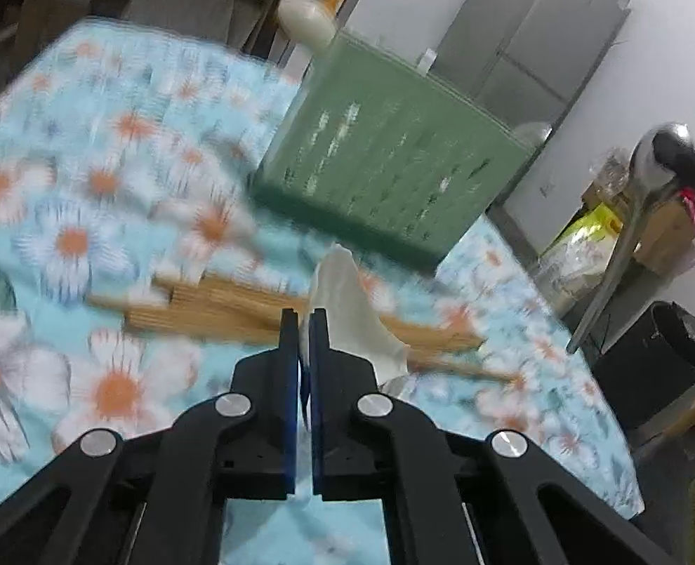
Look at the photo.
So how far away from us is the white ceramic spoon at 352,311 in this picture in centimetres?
16.3 cm
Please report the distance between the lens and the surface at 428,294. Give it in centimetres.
34.9 cm
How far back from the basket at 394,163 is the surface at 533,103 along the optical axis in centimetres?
170.0 cm
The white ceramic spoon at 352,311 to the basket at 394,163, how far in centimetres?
17.7 cm
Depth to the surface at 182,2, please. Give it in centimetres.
117.3 cm
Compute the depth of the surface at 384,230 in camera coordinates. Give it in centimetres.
34.9 cm
